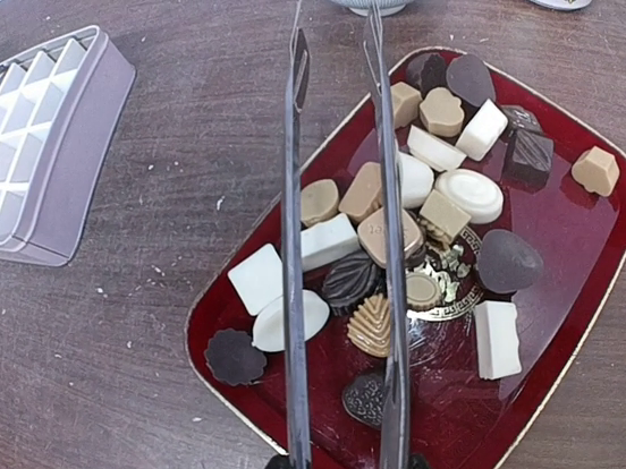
**Question:** If you ran np.flipud on the photo, which side would the white gridded box at 47,122 appear on, right or left?
**Answer:** left

**Question:** Which side of the frame should the arm head for if it wants to avoid the white gridded box at 47,122: right or left?
**Answer:** right

